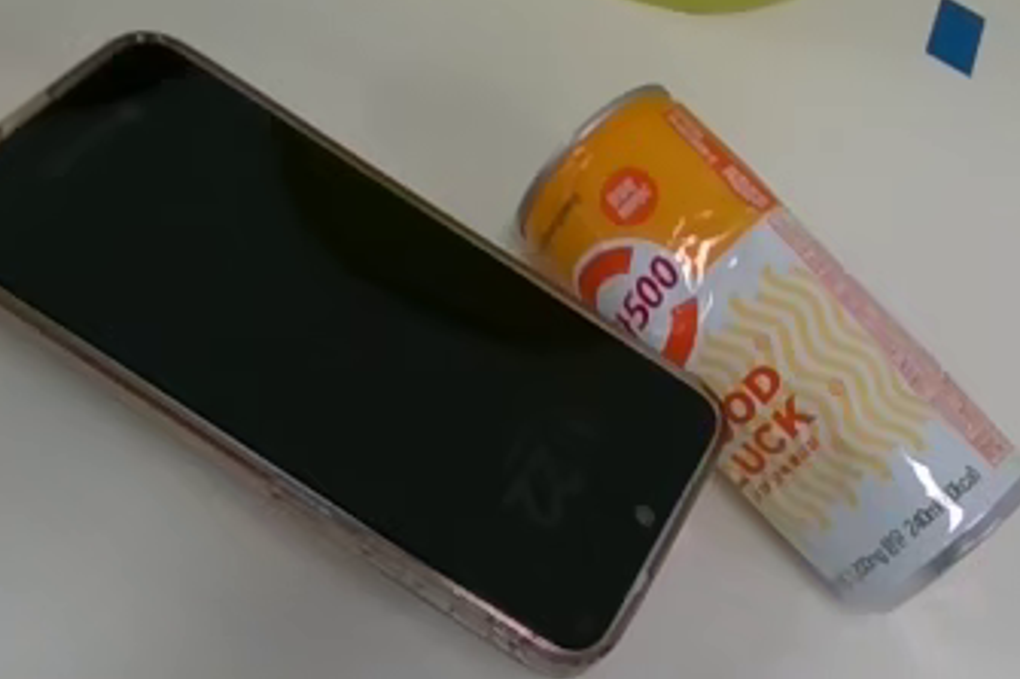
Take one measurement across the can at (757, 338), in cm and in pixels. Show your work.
Actual size ≈ 12.9 cm
Edge pixels: (573, 139), (957, 555)
Apparent size = sqrt((957 - 573)^2 + (555 - 139)^2) = 566 px
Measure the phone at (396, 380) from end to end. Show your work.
Actual size ≈ 16.1 cm
Edge pixels: (3, 121), (662, 555)
Apparent size = sqrt((662 - 3)^2 + (555 - 121)^2) = 789 px
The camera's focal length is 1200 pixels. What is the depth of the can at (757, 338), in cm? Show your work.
Depth = focal length * actual size / apparent size = 1200 * 12.9 / 566 = 27.3 cm
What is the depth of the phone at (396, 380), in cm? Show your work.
Depth = focal length * actual size / apparent size = 1200 * 16.1 / 789 = 24.5 cm
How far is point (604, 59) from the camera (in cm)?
36.6
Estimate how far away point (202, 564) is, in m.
0.253
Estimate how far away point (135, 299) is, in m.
0.234
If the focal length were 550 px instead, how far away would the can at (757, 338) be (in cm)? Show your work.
Depth = focal length * actual size / apparent size = 550 * 12.9 / 566 = 12.5 cm
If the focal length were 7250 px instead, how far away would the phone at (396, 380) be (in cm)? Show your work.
Depth = focal length * actual size / apparent size = 7250 * 16.1 / 789 = 147.9 cm
